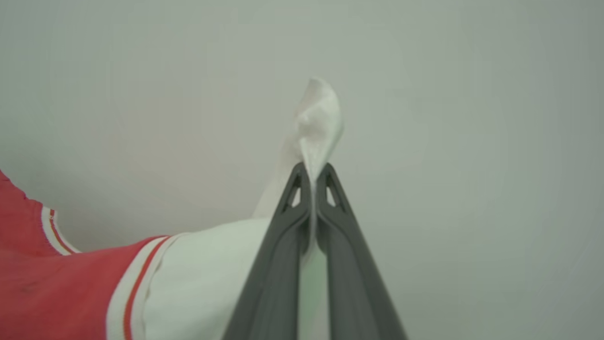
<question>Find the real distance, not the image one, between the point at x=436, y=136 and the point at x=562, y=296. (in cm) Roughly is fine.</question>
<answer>24</answer>
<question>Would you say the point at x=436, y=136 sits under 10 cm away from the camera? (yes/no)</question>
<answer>No.</answer>
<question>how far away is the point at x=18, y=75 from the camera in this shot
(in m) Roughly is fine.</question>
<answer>0.33</answer>
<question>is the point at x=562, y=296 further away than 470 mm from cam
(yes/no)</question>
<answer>No.</answer>
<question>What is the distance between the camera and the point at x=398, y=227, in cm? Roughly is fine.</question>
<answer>31</answer>
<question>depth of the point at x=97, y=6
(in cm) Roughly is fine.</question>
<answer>30</answer>
